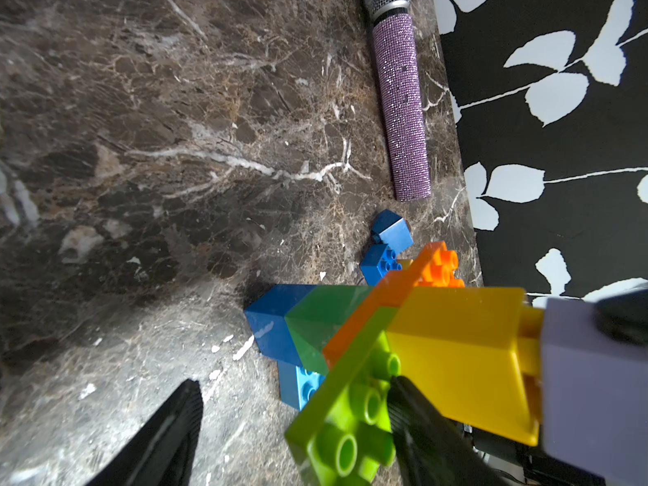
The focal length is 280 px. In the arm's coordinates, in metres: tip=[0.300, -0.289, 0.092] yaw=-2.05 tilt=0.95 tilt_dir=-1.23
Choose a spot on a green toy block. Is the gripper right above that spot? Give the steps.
Green toy block: at (339, 439)
Going straight down, the gripper lands at: (290, 388)
Offset right in the image ≈ -0.006 m (as if seen from straight overhead; perspective puts the point's pixel right of the landing spot)
Offset up in the image ≈ -0.003 m
Image right, in the arm's axes = (cos(yaw), sin(yaw)) = (cos(-2.05), sin(-2.05)) = (-0.461, -0.887)
Image up, in the arm's axes = (-sin(yaw), cos(yaw)) = (0.887, -0.461)
Move = offset right * image right + offset up * image up = -0.006 * (-0.461, -0.887) + (-0.003) * (0.887, -0.461) = (0.000, 0.007) m
New position = tip + move = (0.300, -0.289) + (0.000, 0.007) = (0.300, -0.282) m
Length of the move = sqrt(0.000^2 + 0.007^2) = 0.007 m
Lined up (within 0.02 m)? 0.007 < 0.02, so yes
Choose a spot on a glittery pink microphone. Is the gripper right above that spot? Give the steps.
Glittery pink microphone: at (394, 39)
Going straight down, the gripper lands at: (290, 388)
Offset right in the image ≈ 0.186 m
Offset up in the image ≈ 0.270 m
Image right, in the arm's axes = (cos(yaw), sin(yaw)) = (cos(-2.05), sin(-2.05)) = (-0.461, -0.887)
Image up, in the arm's axes = (-sin(yaw), cos(yaw)) = (0.887, -0.461)
Move = offset right * image right + offset up * image up = 0.186 * (-0.461, -0.887) + 0.270 * (0.887, -0.461) = (0.154, -0.289) m
New position = tip + move = (0.300, -0.289) + (0.154, -0.289) = (0.454, -0.578) m
Length of the move = sqrt(0.154^2 + (-0.289)^2) = 0.327 m
Lined up (within 0.02 m)? 0.327 >= 0.02, so no
